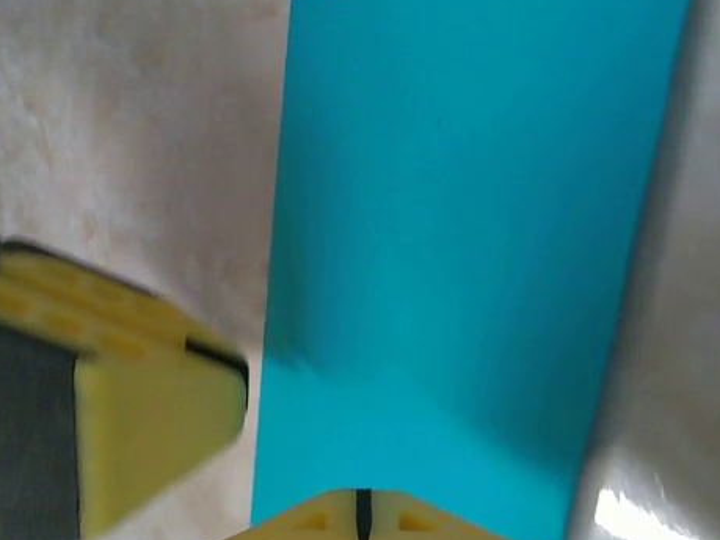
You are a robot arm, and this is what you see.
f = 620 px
Depth reading at the spot at column 2, row 517?
(A) 0.109 m
(B) 0.073 m
Answer: A
Can you tell how far the spot at column 482, row 239 is from the camera?
(A) 0.070 m
(B) 0.201 m
(C) 0.119 m
Answer: C
How far off is the spot at column 563, row 207 from whoever took this picture?
(A) 0.074 m
(B) 0.106 m
Answer: B
does the spot at column 578, row 308 exceed 0.045 m in distance from the camera
(A) No
(B) Yes
Answer: B
The spot at column 198, row 380 is how far from the camera?
(A) 0.232 m
(B) 0.124 m
Answer: B
For this image, is the spot at column 509, row 440 less than 0.2 m away from the camera?
(A) No
(B) Yes
Answer: B
How far does the camera sit from the spot at column 543, row 419?
(A) 0.205 m
(B) 0.111 m
Answer: B
Estimate how far the spot at column 2, row 517 lies from the spot at column 198, row 380 in the physical scene.
(A) 0.005 m
(B) 0.021 m
(C) 0.011 m
(D) 0.042 m
Answer: D
